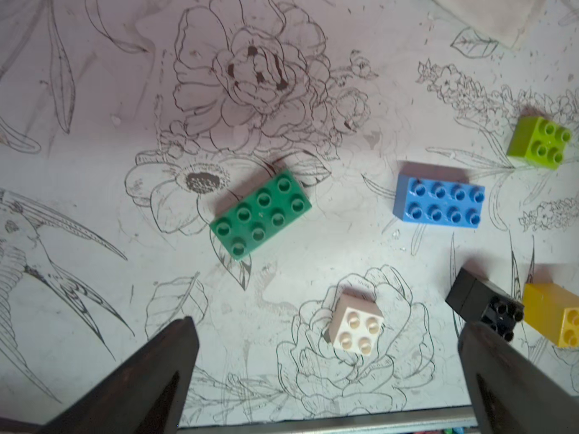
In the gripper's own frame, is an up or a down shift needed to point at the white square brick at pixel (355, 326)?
down

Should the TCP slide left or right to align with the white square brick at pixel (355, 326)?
right

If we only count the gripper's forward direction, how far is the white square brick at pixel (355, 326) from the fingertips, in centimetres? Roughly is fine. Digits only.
8

